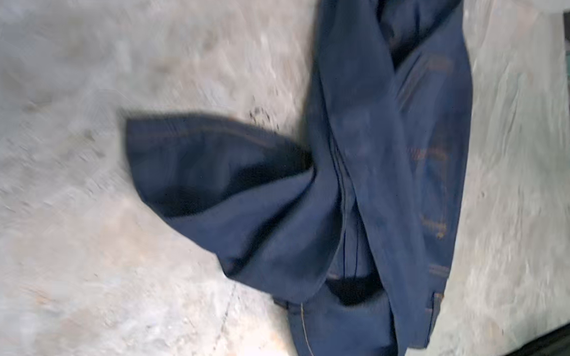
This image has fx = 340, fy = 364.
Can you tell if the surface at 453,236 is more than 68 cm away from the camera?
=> No
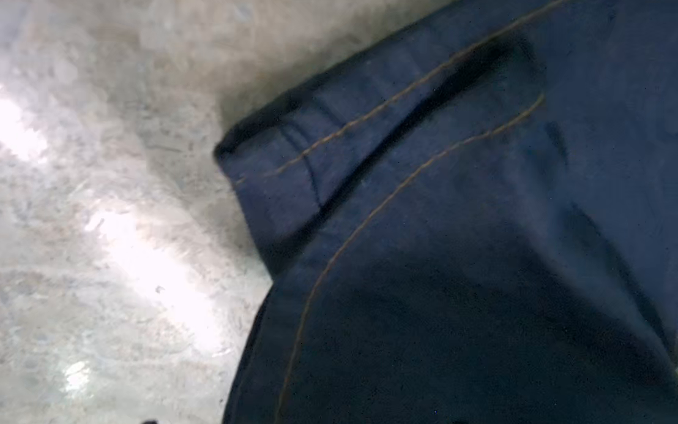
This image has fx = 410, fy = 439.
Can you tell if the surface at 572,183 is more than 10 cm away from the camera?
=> Yes
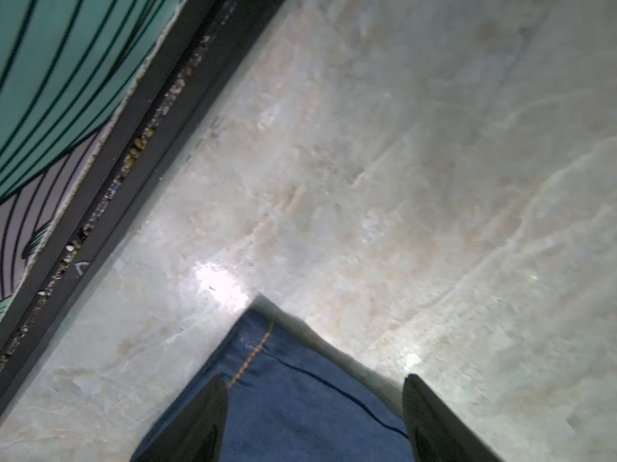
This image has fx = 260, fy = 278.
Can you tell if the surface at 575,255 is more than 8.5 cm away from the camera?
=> Yes
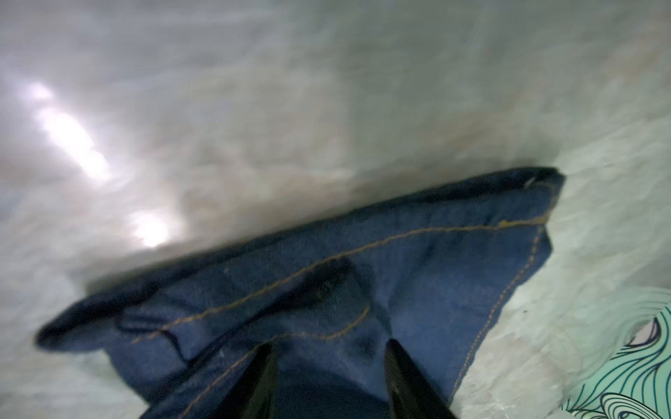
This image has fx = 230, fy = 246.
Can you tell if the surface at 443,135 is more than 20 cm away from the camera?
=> No
